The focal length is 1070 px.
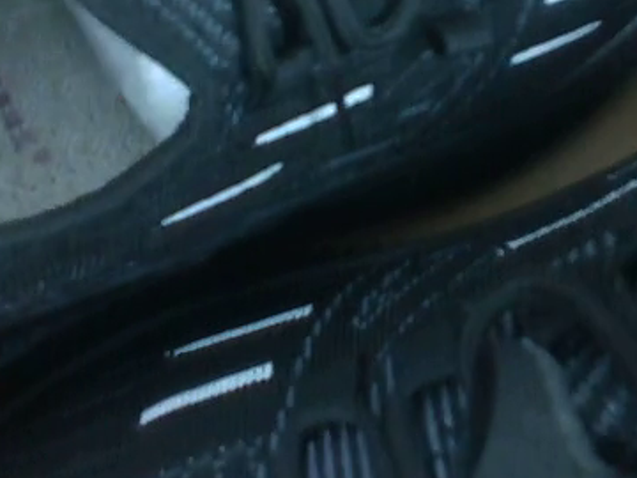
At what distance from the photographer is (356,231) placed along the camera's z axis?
0.794ft

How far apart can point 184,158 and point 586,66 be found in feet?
0.351

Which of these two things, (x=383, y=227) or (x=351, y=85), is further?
(x=383, y=227)

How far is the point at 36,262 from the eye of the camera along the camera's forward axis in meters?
0.163

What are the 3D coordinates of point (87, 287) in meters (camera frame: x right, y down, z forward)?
(-0.039, 0.008, 0.181)

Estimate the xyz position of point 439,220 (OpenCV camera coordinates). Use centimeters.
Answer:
(2.8, -0.4, 25.0)

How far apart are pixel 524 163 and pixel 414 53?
0.240ft

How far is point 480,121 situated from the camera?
0.707 feet

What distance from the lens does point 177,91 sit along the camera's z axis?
15.1cm

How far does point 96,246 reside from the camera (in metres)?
0.166

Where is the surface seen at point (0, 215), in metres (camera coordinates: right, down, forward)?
(-0.062, -0.005, 0.211)

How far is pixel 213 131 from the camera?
0.157 metres

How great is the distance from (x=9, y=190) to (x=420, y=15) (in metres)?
0.090

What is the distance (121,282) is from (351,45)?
0.060 m

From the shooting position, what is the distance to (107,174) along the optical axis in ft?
0.710

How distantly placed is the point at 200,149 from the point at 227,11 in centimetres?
2.1

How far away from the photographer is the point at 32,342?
0.651 feet

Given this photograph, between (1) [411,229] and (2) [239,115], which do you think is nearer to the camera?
(2) [239,115]

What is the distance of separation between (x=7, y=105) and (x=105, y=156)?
0.071ft

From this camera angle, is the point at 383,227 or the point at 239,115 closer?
the point at 239,115

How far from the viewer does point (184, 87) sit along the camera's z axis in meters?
0.149
